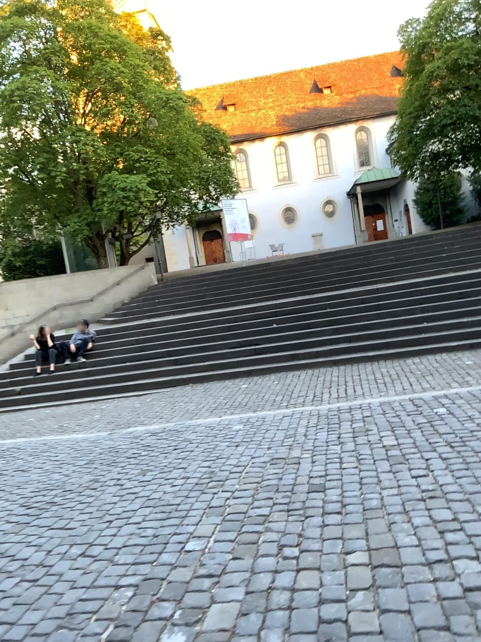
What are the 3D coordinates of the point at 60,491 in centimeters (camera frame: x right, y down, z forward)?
(-157, 155, 469)

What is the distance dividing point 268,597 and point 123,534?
1.34 m

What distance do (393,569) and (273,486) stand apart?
1.49 m

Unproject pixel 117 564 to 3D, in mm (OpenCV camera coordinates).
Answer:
(-696, 1432, 3070)

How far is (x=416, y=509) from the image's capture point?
10.4ft

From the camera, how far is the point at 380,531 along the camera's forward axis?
9.71 feet

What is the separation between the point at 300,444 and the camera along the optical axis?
4996 mm

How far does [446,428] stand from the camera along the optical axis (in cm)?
475

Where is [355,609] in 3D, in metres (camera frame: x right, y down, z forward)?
(0.50, 1.26, 2.28)

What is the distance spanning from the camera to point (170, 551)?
3125 millimetres

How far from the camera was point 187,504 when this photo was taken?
3863 mm

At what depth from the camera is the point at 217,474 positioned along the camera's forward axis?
447cm

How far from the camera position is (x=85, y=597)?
2.77 meters

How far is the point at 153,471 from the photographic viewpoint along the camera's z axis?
4.83 m
